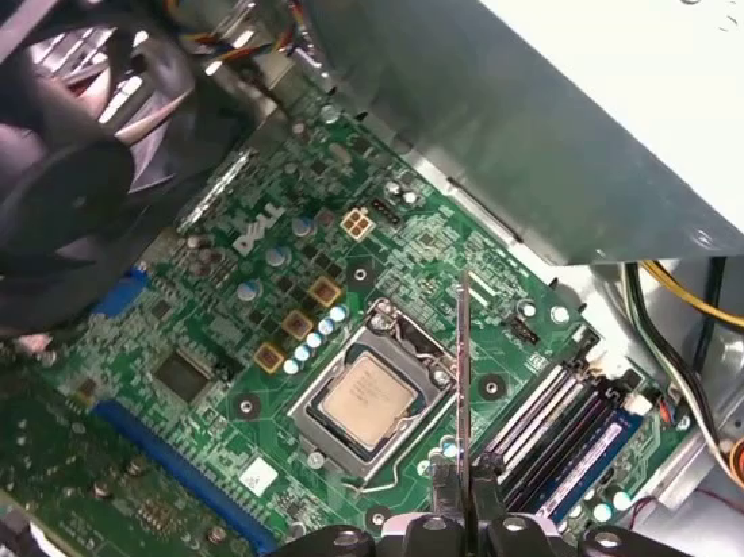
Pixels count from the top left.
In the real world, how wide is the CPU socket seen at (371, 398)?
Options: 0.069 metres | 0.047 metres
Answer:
0.047 metres
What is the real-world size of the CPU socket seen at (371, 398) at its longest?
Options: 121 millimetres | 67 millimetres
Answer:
67 millimetres
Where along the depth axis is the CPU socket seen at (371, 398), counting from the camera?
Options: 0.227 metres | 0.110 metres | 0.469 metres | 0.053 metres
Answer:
0.227 metres
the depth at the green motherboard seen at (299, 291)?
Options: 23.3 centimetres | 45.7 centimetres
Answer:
23.3 centimetres
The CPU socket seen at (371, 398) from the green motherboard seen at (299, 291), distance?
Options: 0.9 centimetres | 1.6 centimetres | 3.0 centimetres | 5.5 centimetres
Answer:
5.5 centimetres
